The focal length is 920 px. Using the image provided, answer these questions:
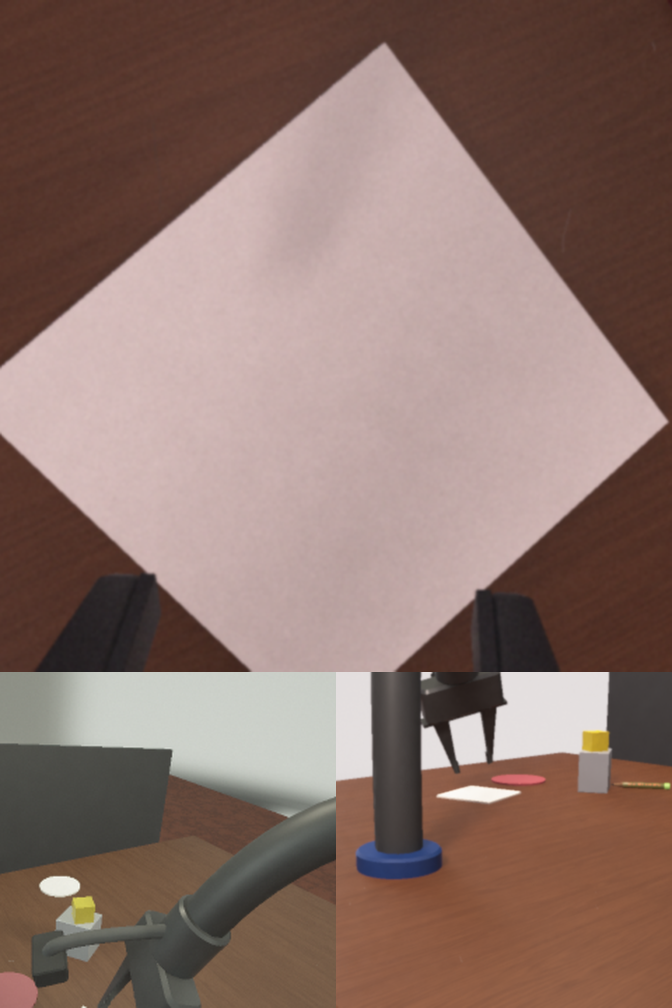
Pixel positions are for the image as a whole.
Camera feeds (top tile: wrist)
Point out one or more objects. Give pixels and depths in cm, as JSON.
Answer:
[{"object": "tile", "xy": [329, 389], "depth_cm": 17.9}]

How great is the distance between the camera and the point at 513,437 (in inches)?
7.40

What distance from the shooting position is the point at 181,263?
169 millimetres

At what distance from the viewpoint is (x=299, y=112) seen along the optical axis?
0.562ft

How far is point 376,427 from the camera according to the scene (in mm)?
182

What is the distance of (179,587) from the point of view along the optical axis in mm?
180

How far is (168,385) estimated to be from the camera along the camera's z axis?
173 millimetres

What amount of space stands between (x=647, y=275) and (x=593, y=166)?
2.7 centimetres

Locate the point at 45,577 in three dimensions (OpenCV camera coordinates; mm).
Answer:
(-55, 46, 178)

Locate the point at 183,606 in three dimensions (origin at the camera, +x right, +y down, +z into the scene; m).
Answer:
(-0.030, 0.054, 0.184)

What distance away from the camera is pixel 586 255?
187 mm

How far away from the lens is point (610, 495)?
0.650 feet
